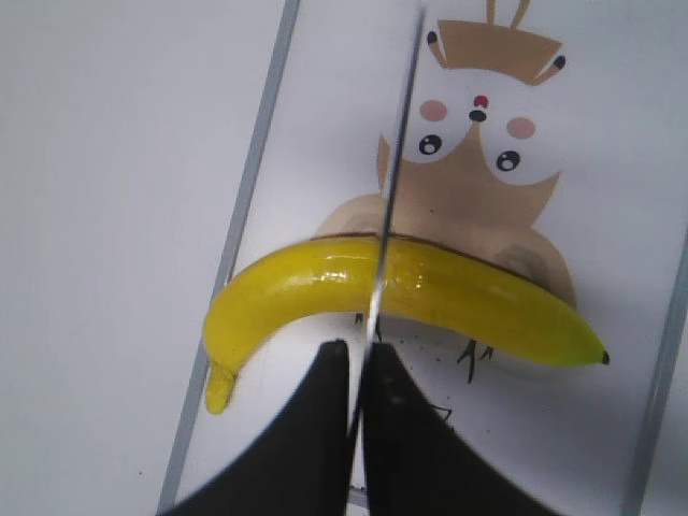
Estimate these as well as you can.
(1) Which of these is closer to the viewer: the spot at pixel (x=509, y=126) or the spot at pixel (x=478, y=499)?
Solution: spot at pixel (x=478, y=499)
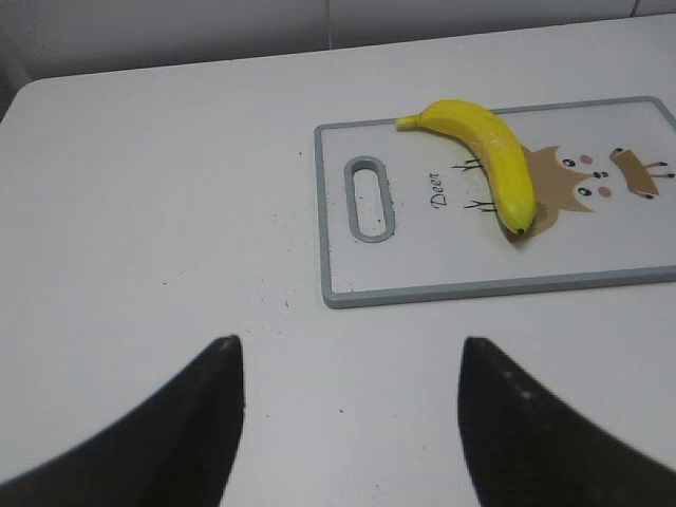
(2) Which of these is closer to the viewer: the spot at pixel (x=510, y=39) or the banana seen at (x=486, y=156)?
Solution: banana seen at (x=486, y=156)
